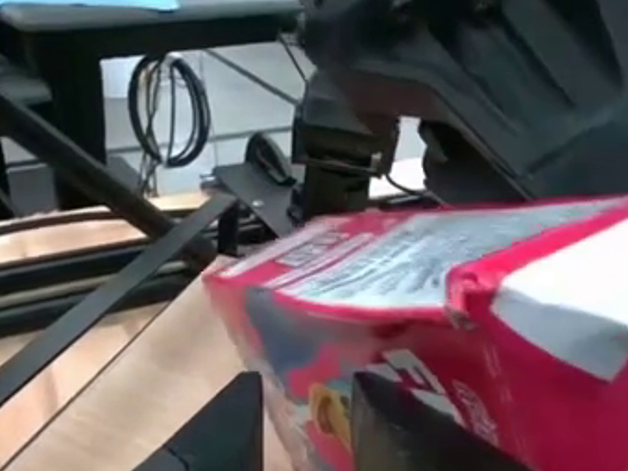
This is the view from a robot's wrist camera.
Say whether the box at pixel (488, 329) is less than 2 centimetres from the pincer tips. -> No
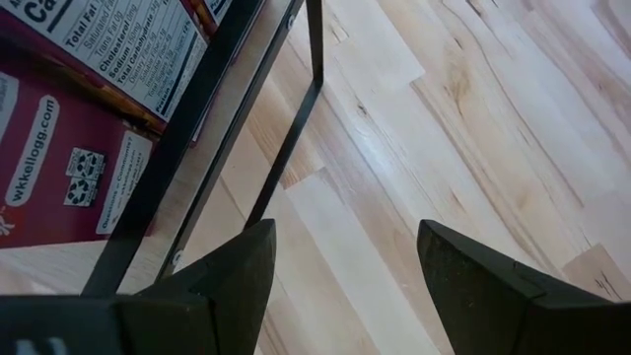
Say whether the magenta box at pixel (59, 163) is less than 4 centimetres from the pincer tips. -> No
